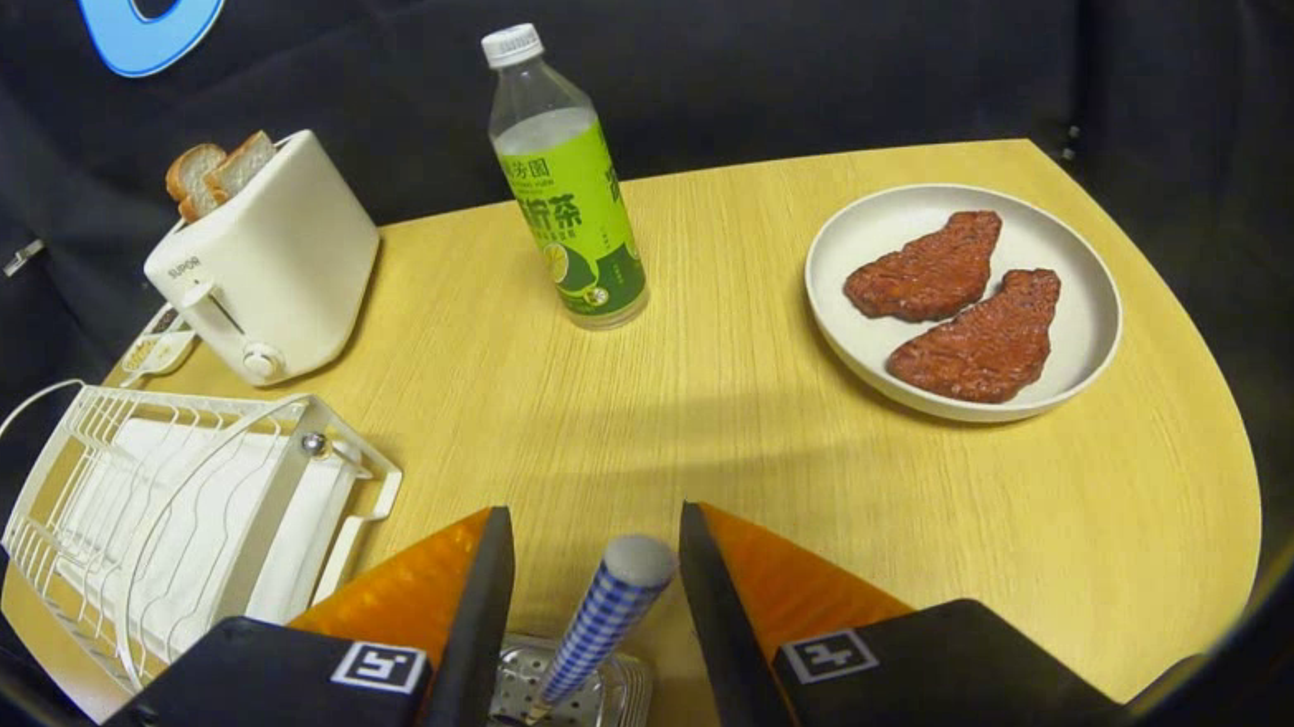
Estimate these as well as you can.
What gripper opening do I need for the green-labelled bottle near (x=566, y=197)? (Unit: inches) 2.3in
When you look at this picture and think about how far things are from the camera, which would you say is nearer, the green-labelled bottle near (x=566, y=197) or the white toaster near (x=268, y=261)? The green-labelled bottle
